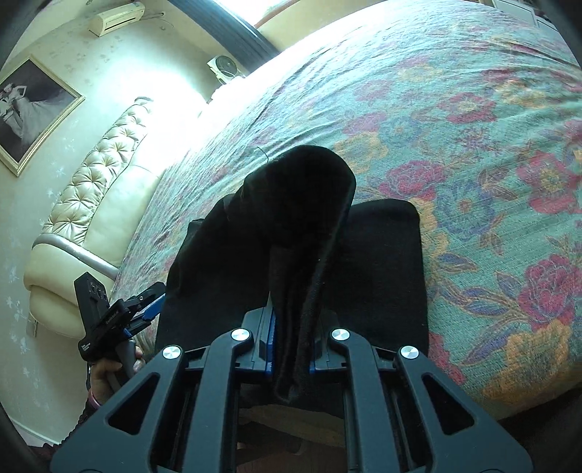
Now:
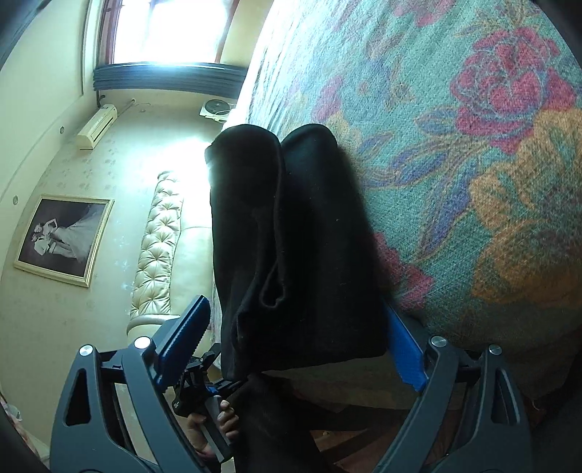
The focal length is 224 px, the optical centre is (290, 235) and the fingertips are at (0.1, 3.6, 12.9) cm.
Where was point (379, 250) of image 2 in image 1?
[434, 347]
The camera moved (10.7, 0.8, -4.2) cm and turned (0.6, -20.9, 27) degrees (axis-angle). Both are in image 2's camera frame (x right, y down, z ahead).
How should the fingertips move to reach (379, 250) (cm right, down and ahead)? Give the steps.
In image 1: (434, 347)
Lens distortion: too large to triangulate
Depth by eye ≈ 11.1 cm
Right of the camera ≈ 4.7 cm
Down from the camera ≈ 0.8 cm
Offset = (right, down, depth) - fingertips = (4.7, 0.8, 11.1) - (0.1, 3.6, 12.9) = (4.6, -2.8, -1.8) cm
Would the fingertips close on that exact spot? no
